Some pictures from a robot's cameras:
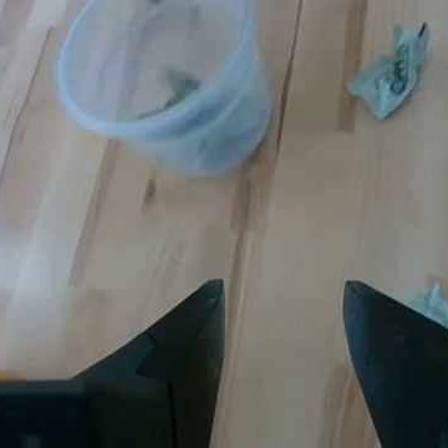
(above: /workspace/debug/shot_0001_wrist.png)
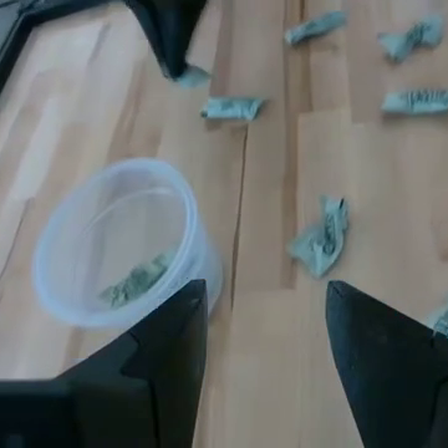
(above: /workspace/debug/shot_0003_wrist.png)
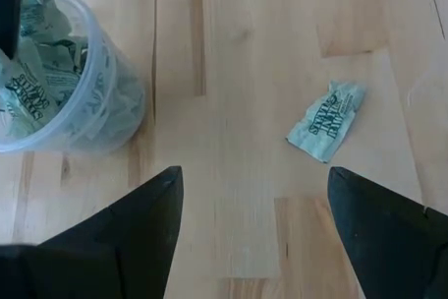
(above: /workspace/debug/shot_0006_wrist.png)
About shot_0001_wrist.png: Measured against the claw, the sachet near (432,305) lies right.
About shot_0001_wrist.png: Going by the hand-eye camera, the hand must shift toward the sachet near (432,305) down.
